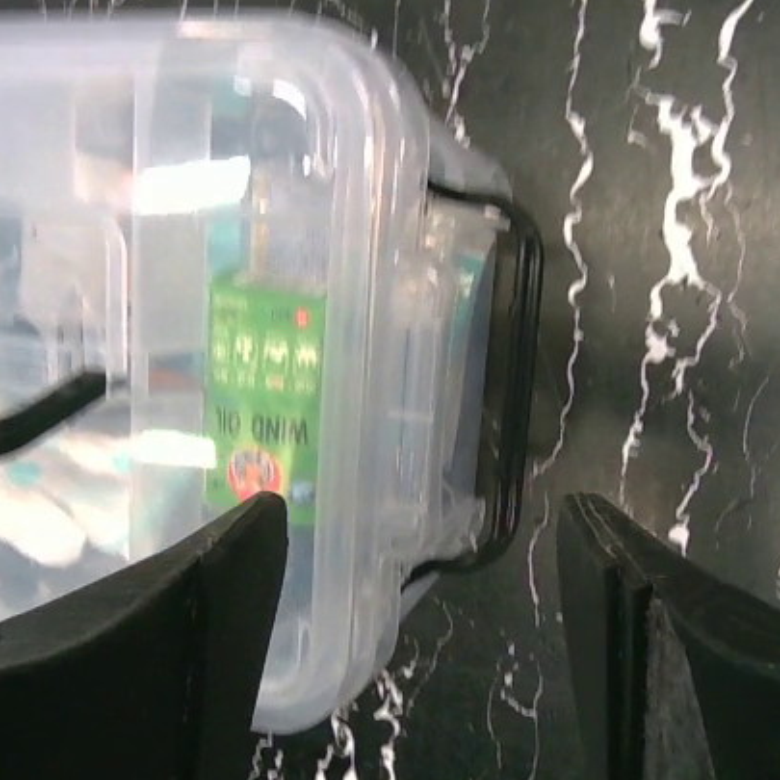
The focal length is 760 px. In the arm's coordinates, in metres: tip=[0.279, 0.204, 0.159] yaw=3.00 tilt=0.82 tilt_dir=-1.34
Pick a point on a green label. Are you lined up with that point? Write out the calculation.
Green label: at (264, 332)
Spot straight below the gripper: (567, 418)
Offset right in the image ≈ -0.045 m
Offset up in the image ≈ 0.033 m
Image right, in the arm's axes = (cos(yaw), sin(yaw)) = (cos(3.00), sin(3.00)) = (-0.990, 0.141)
Image up, in the arm's axes = (-sin(yaw), cos(yaw)) = (-0.141, -0.990)
Move = offset right · image right + offset up · image up = -0.045 · (-0.990, 0.141) + 0.033 · (-0.141, -0.990) = (0.040, -0.039) m
Target = tip + move = (0.279, 0.204) + (0.040, -0.039) = (0.319, 0.165) m
Distance to move = √(0.040² + (-0.039)²) = 0.056 m
Lined up (within 0.02 m)? 0.056 ≥ 0.02, so no
